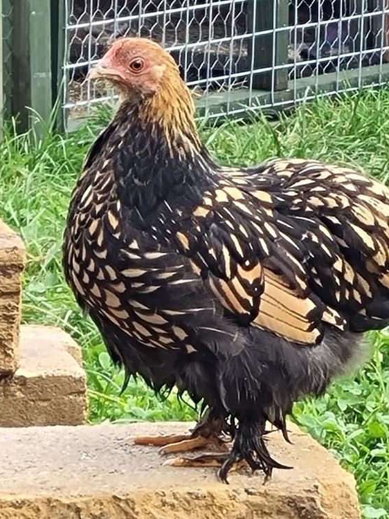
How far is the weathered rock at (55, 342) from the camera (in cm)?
397.9
